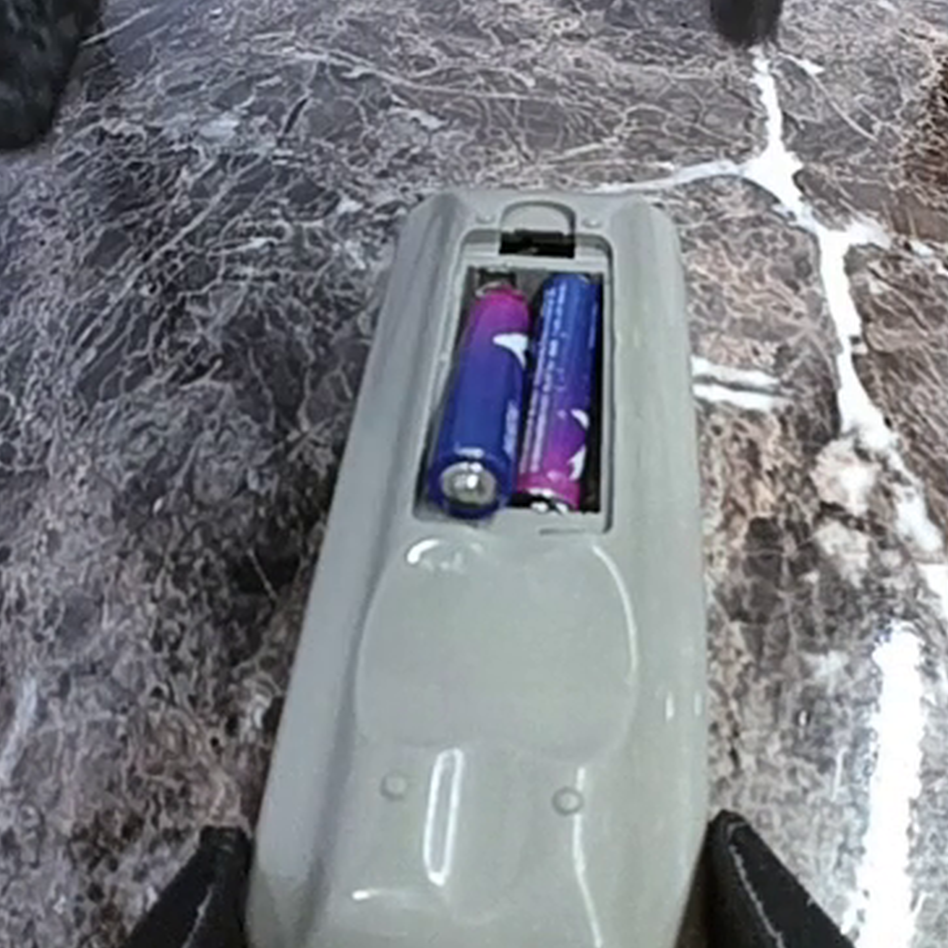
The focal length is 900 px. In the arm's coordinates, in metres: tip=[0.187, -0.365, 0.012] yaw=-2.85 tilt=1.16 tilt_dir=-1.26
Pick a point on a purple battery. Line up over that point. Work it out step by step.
Purple battery: pixel (570, 304)
Going straight down, the gripper lands at: (480, 868)
Error right in the picture ≈ 0.015 m
Error up in the picture ≈ 0.074 m
Picture right, in the arm's axes = (cos(yaw), sin(yaw)) = (cos(-2.85), sin(-2.85)) = (-0.958, -0.287)
Picture up, in the arm's axes = (-sin(yaw), cos(yaw)) = (0.287, -0.958)
Move = error right * picture right + error up * picture up = 0.015 * (-0.958, -0.287) + 0.074 * (0.287, -0.958) = (0.007, -0.075) m
Goal = tip + move = (0.187, -0.365) + (0.007, -0.075) = (0.194, -0.440) m
Length of the move = sqrt(0.007^2 + (-0.075)^2) = 0.075 m
Lined up already (within 0.02 m)? 0.075 >= 0.02, so no
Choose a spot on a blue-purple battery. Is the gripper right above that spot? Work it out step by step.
Blue-purple battery: pixel (471, 466)
Going straight down, the gripper lands at: (480, 868)
Error right in the picture ≈ 0.000 m
Error up in the picture ≈ 0.043 m
Picture right, in the arm's axes = (cos(yaw), sin(yaw)) = (cos(-2.85), sin(-2.85)) = (-0.958, -0.287)
Picture up, in the arm's axes = (-sin(yaw), cos(yaw)) = (0.287, -0.958)
Move = error right * picture right + error up * picture up = 0.000 * (-0.958, -0.287) + 0.043 * (0.287, -0.958) = (0.012, -0.041) m
Goal = tip + move = (0.187, -0.365) + (0.012, -0.041) = (0.199, -0.406) m
Length of the move = sqrt(0.012^2 + (-0.041)^2) = 0.043 m
Lined up (within 0.02 m)? 0.043 >= 0.02, so no
